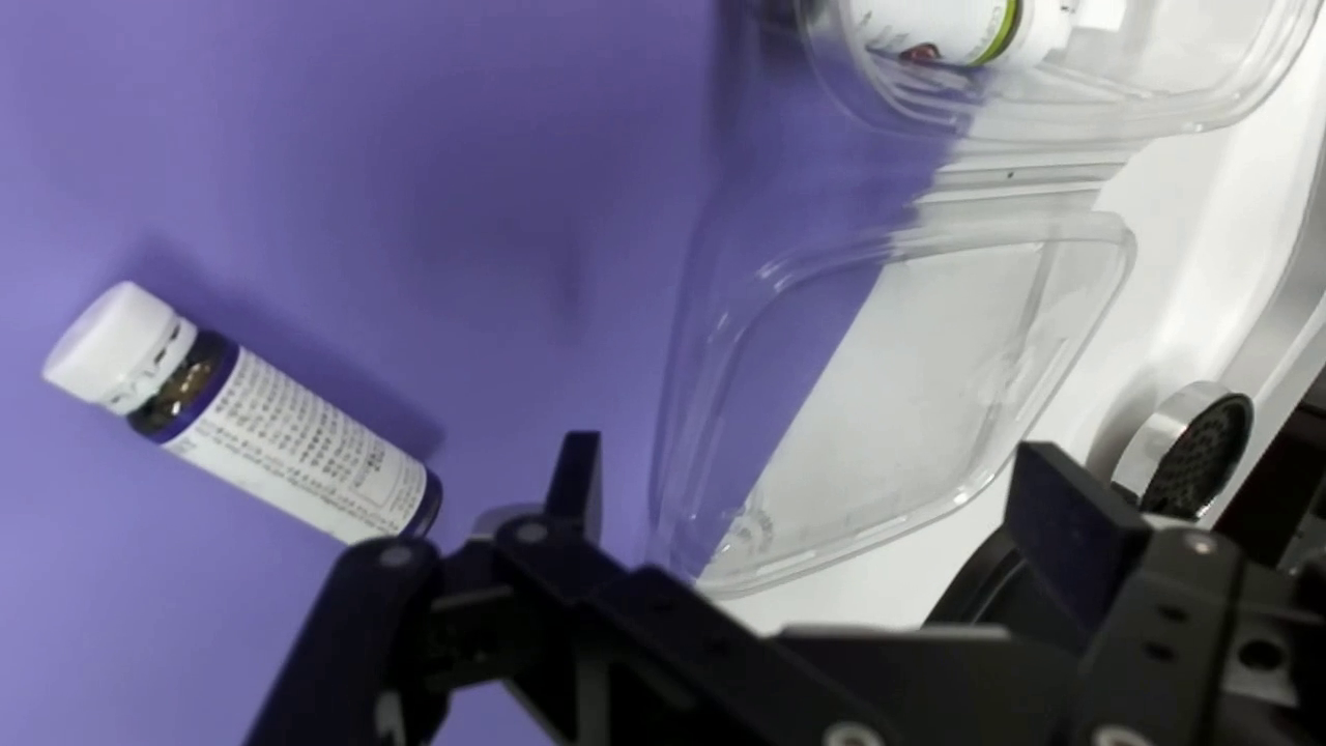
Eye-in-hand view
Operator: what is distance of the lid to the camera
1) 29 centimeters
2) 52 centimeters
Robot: 1
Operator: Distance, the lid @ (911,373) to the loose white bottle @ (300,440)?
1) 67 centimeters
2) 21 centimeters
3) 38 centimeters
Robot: 2
